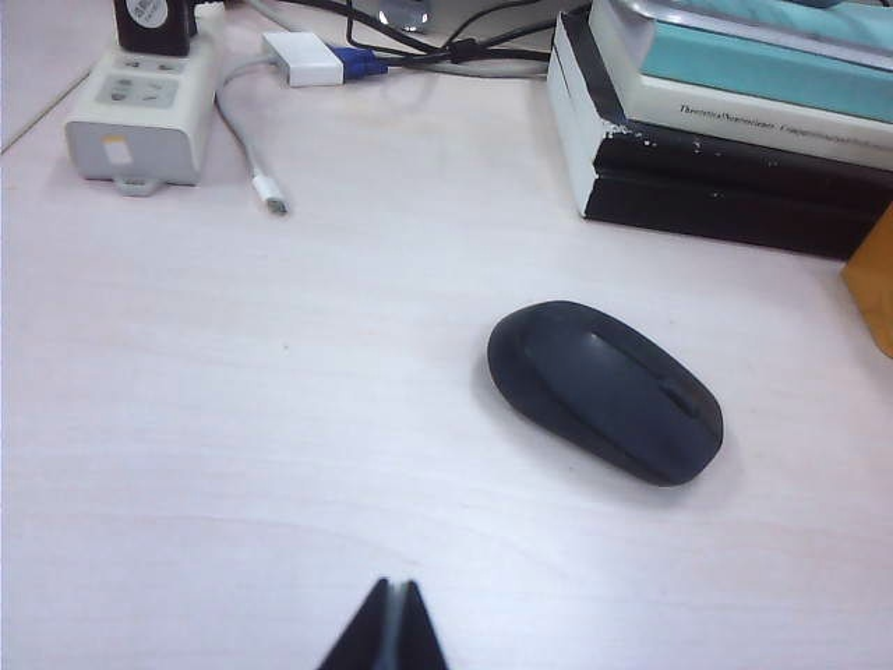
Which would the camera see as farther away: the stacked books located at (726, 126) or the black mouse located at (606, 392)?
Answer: the stacked books
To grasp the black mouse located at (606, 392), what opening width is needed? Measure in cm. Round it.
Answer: 5 cm
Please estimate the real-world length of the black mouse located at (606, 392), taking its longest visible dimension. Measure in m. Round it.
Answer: 0.09 m
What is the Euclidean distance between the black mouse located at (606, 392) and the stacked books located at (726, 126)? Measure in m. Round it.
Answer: 0.22 m
